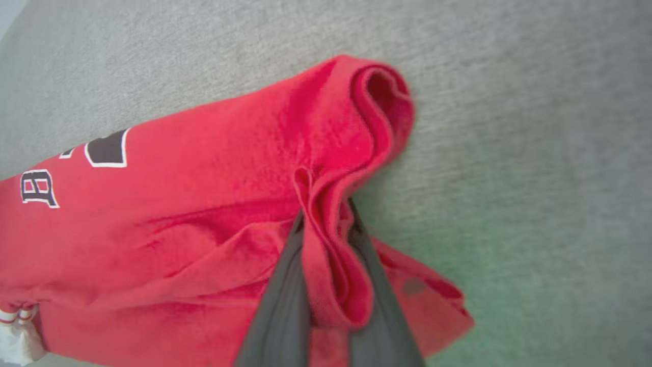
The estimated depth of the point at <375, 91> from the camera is 9 centimetres.
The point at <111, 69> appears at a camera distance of 16 centimetres.
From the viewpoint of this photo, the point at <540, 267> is 8 centimetres away.
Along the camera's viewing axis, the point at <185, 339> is 12 centimetres out.
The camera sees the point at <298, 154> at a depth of 10 centimetres.
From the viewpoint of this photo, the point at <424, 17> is 9 centimetres away.
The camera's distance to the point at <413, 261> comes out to 9 centimetres.
